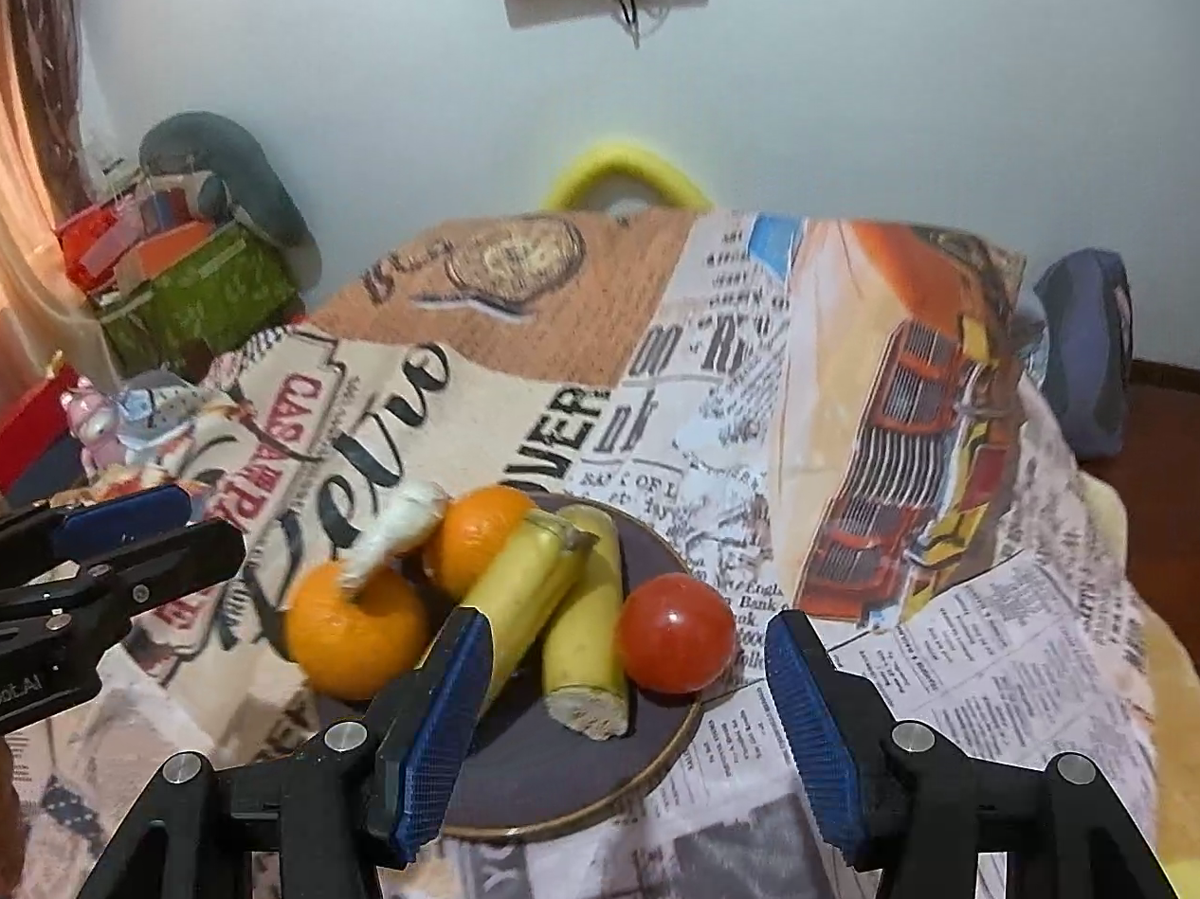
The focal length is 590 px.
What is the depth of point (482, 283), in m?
0.496
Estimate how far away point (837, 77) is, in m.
0.909
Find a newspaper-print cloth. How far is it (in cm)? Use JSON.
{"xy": [808, 403], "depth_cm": 34.8}
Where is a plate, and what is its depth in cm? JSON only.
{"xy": [534, 779], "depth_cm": 21.8}
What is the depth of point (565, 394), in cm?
41.9
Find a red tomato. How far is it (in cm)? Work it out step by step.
Position in the image: (676, 633)
Endpoints: (616, 633), (735, 633)
Span in pixels = 735 - 616 = 119 px
Actual span: about 4.7 cm
Depth = focal length * actual span / span in pixels = 590 * 4.7 / 119 = 23.3 cm
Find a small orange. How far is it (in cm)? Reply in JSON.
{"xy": [349, 646], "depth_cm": 22.3}
